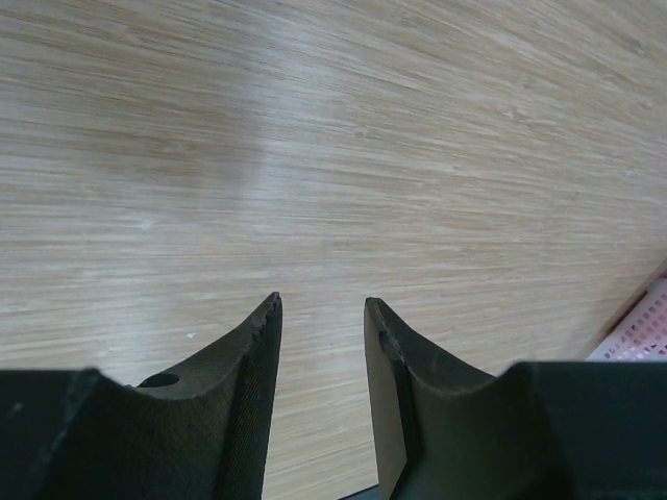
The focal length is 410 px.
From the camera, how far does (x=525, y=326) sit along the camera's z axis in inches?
15.82

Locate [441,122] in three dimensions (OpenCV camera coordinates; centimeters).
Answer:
(5.1, -6.2, 19.5)

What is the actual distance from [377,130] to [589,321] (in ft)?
1.43

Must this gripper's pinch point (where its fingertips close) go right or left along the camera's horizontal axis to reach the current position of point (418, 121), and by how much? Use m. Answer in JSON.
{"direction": "right", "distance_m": 0.042}

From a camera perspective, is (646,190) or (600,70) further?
(646,190)

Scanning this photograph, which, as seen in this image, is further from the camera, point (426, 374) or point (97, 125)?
point (97, 125)

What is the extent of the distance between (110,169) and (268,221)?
0.07 metres

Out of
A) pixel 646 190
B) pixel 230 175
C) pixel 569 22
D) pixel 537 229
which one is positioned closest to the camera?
pixel 230 175

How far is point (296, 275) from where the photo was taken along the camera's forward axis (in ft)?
0.71

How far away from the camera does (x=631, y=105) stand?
0.26 metres

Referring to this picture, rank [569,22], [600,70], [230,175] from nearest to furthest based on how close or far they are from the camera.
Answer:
[230,175], [569,22], [600,70]

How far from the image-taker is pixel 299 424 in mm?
319

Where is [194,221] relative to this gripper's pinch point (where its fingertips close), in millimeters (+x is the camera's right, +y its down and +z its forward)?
(-55, -31, 20)

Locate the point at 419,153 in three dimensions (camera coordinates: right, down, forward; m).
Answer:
(0.042, -0.049, 0.202)

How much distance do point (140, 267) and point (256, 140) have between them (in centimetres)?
7.3

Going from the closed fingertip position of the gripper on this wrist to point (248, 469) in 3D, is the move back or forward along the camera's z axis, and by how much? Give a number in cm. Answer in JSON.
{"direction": "back", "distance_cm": 6.7}

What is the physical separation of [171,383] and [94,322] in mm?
132

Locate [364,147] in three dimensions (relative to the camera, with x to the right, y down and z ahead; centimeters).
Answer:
(1.3, -4.7, 18.5)

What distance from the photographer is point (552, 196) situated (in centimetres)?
27.9

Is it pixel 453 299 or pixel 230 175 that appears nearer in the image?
pixel 230 175

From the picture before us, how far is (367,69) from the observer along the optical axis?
6.37 inches

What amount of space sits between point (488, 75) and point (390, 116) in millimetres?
54

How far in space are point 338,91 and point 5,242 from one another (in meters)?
0.13

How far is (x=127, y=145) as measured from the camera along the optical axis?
14.0cm

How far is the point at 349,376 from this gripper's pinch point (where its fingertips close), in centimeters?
17.6

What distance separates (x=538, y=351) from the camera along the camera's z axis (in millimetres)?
467

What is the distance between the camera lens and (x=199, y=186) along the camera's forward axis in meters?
0.16
